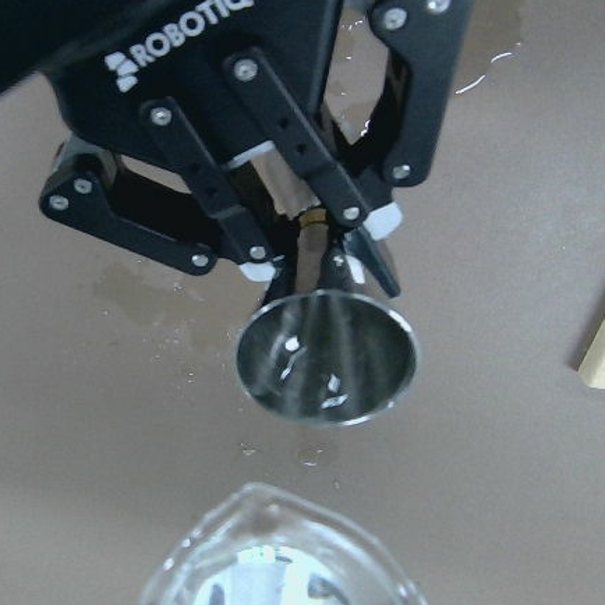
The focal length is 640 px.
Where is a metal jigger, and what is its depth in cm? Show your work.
Pixel: (326, 356)
Edge pixels: (236, 356), (417, 356)
Apparent size = 417 - 236 = 181 px
True size ≈ 4.7 cm
Depth = focal length · true size / apparent size = 640 · 4.7 / 181 = 16.6 cm
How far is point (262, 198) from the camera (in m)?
0.204
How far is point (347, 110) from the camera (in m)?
0.361
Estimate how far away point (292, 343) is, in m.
0.177
